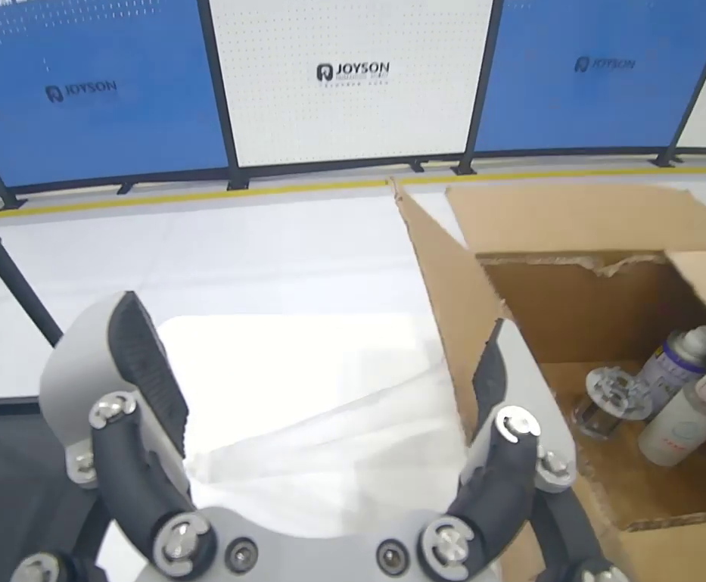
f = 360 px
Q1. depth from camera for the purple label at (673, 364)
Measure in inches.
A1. The camera is 14 inches from the purple label at (673, 364).

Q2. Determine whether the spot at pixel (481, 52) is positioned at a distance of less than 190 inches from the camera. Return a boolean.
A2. True

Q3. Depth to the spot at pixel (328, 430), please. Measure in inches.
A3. Somewhere near 15 inches.

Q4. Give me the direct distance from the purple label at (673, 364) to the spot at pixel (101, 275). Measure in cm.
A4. Around 187 centimetres, point to point.

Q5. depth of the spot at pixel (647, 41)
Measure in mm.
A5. Somewhere near 2052 millimetres.

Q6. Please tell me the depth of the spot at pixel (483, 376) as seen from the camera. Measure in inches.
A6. Its depth is about 5 inches.

